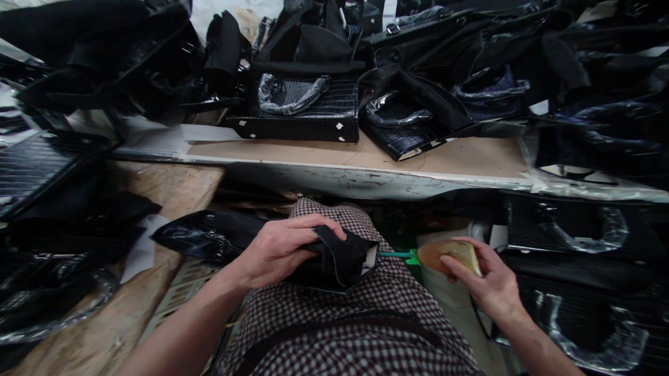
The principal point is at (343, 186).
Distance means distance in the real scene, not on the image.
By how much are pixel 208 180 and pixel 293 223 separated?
0.312 meters

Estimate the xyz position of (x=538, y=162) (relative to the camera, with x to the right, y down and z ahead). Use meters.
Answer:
(0.354, -0.058, 0.297)

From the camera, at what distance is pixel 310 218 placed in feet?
0.610

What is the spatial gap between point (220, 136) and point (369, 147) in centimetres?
32.7

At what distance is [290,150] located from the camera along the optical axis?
36.4cm

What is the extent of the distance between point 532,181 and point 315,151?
42.6cm

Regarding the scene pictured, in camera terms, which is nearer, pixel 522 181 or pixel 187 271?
pixel 522 181

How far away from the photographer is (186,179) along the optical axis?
1.198ft

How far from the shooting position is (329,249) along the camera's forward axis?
16.8 centimetres

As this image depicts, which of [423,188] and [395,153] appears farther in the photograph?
[423,188]

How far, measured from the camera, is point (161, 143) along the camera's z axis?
0.384 metres

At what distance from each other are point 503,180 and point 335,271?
0.359 meters

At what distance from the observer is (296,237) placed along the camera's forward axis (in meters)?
0.162

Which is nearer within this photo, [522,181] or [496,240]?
[522,181]

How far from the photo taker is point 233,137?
351 millimetres

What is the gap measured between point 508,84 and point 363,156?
0.384 m

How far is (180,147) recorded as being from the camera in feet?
1.220

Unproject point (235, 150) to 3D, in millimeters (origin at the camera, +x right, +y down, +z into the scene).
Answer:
(-255, -109, 380)

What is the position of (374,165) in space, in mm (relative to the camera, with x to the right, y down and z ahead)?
(61, -56, 331)

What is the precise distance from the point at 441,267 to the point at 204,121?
63.8cm

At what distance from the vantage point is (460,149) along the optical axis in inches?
13.25
